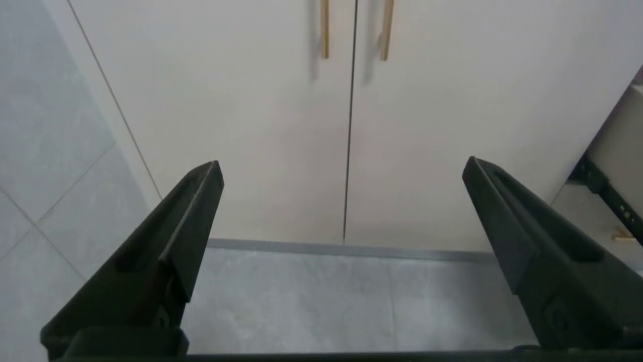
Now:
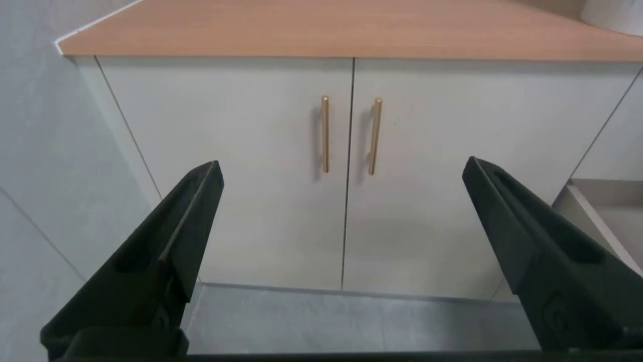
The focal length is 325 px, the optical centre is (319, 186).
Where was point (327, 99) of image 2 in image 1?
out of view
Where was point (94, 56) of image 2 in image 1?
out of view
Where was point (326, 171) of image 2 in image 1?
[325, 57]
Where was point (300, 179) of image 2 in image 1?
[293, 78]
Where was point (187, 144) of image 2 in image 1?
[149, 26]
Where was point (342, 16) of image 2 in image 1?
out of view
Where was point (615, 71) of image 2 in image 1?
out of view
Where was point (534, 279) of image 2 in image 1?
on the gripper
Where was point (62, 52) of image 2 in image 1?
out of view
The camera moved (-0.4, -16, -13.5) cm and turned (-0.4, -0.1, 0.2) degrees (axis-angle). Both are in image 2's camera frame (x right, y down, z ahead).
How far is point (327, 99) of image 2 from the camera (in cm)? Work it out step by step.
Match in image 1: out of view, so can't triangulate
Depth by eye ~ 49.4 cm
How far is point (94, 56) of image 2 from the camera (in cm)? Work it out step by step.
Match in image 1: out of view, so can't triangulate
Depth by eye ~ 50.4 cm
